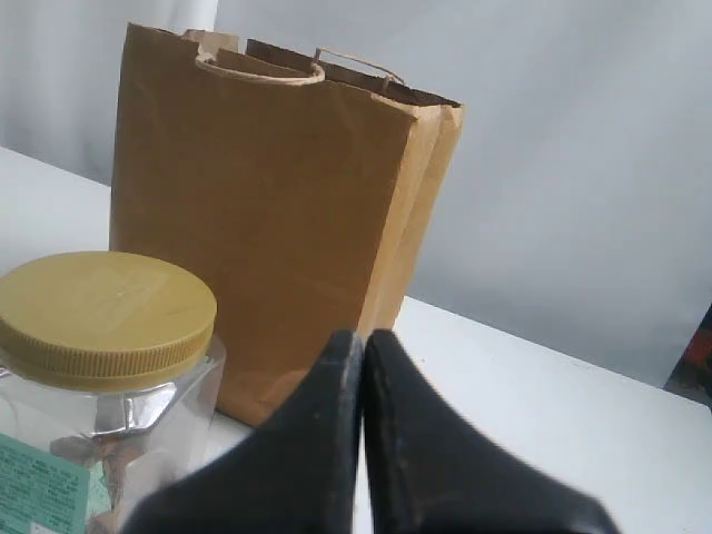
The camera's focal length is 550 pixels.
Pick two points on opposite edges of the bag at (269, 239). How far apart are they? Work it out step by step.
Real span: about 31.2 cm
Endpoints: (241, 420), (298, 53)
Apparent span = sqrt((298 - 241)^2 + (420 - 53)^2) = 371 px
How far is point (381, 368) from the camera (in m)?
0.096
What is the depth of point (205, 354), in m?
0.273
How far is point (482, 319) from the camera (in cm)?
80.2
